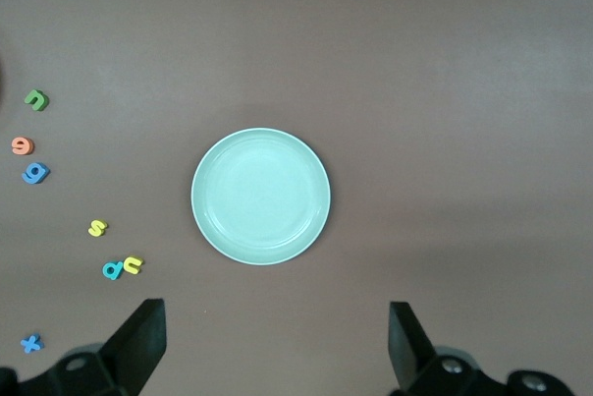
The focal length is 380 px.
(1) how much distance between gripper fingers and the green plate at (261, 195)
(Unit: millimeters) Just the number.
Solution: 404
